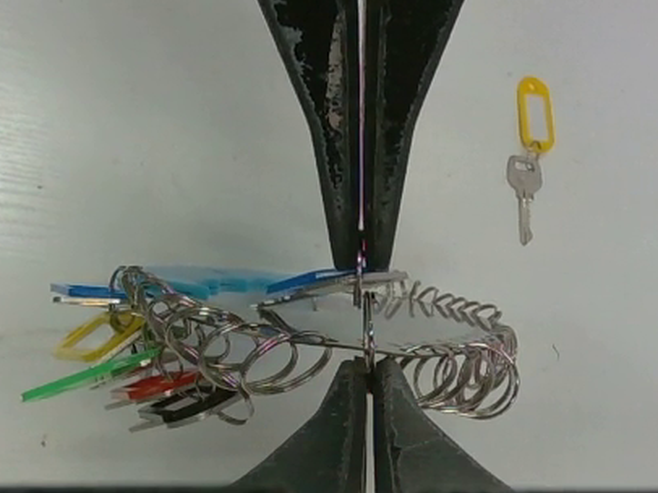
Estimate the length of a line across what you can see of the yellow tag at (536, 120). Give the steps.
Physical span ≈ 4.8 cm
Endpoints: (532, 76), (539, 152)
Span in pixels = √((539 − 532)² + (152 − 76)²) = 76 px
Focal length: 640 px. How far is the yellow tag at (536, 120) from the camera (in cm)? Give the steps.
Depth = focal length × physical span ÷ span in pixels = 640 × 4.8 ÷ 76 = 40.4 cm
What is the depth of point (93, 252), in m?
0.252
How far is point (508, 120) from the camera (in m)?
0.370
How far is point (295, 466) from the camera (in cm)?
8.5
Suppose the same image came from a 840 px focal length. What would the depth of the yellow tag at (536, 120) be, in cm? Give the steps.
Depth = focal length × physical span ÷ span in pixels = 840 × 4.8 ÷ 76 = 53.1 cm
